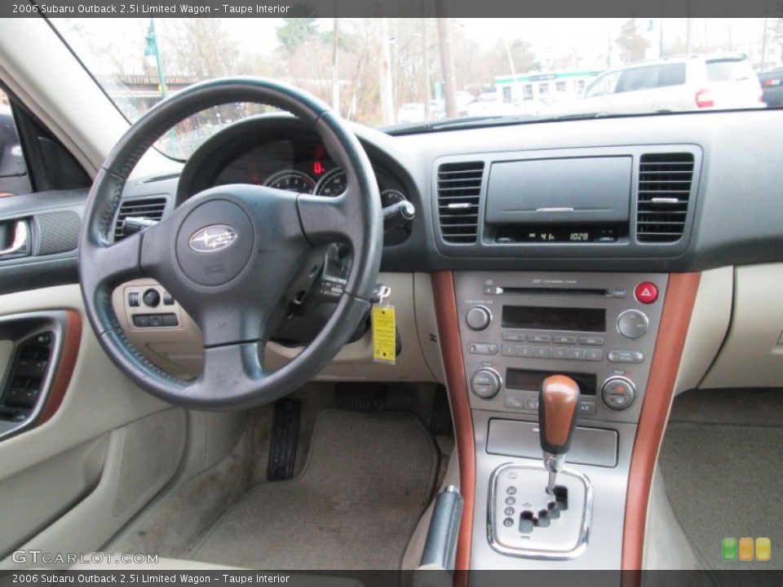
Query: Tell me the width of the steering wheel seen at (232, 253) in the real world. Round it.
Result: ~0.4 meters
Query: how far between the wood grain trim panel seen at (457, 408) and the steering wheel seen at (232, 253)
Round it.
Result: ~0.4 meters
